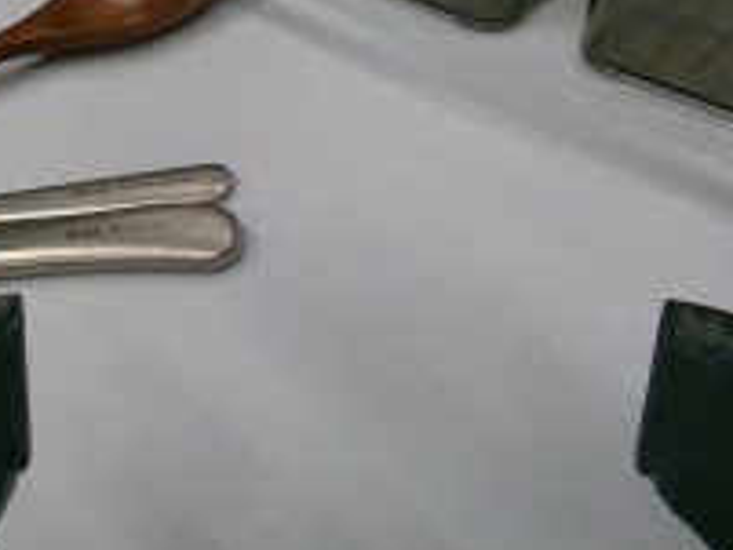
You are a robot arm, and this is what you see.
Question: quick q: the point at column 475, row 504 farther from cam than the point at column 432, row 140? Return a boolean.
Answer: False

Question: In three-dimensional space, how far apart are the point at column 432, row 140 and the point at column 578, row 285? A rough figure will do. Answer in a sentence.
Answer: The real-world distance between the point at column 432, row 140 and the point at column 578, row 285 is approximately 54 mm.

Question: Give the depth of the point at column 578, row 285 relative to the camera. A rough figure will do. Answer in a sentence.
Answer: The point at column 578, row 285 has a depth from the camera of 169 mm.

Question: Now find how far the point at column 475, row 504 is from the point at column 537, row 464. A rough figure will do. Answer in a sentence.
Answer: The point at column 537, row 464 and the point at column 475, row 504 are 13 mm apart.

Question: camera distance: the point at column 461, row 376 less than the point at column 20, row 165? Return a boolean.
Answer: True

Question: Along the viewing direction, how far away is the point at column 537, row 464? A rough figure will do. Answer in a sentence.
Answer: The range from the camera to the point at column 537, row 464 is 144 mm.

